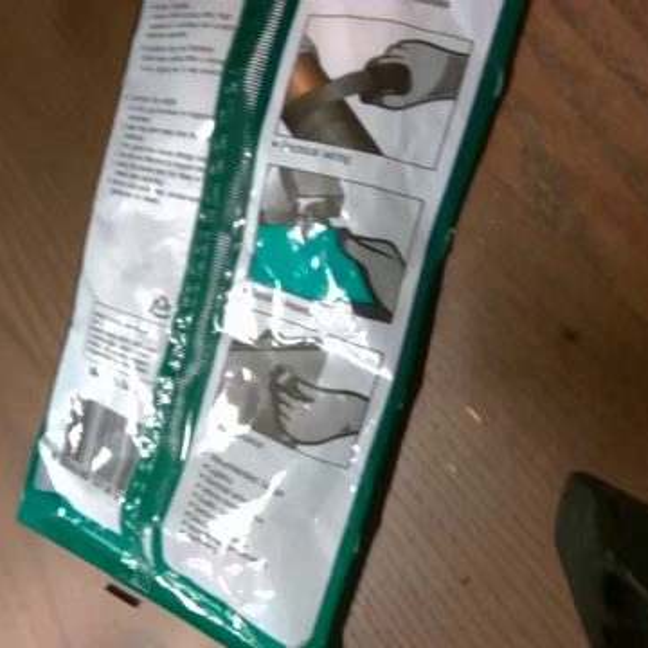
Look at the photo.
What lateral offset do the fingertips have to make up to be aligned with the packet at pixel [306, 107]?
right 17 mm
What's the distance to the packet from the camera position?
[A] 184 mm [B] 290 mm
A
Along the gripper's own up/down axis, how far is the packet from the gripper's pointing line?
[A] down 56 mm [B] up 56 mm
B
